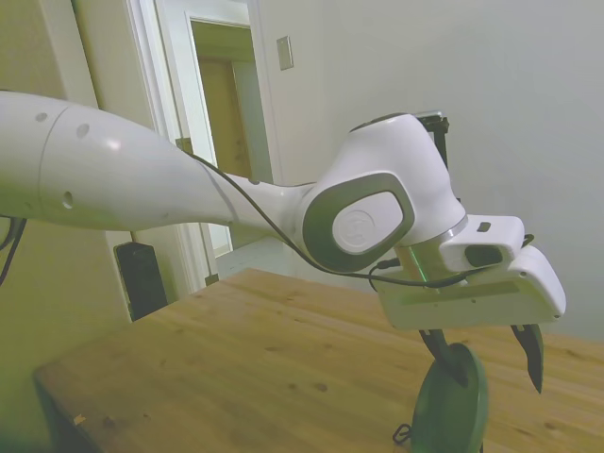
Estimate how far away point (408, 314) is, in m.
0.46
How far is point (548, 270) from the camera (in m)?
0.36
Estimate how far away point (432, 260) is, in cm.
37.9
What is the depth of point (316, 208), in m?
0.34
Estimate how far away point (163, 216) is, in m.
0.37
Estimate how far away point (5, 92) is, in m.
0.31
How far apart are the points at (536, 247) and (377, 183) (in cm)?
17.5
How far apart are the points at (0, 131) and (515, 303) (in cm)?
47.8
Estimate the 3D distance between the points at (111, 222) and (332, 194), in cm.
19.4
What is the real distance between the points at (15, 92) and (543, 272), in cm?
49.1
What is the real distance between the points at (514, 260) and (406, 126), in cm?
16.3
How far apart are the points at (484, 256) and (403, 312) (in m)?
0.14
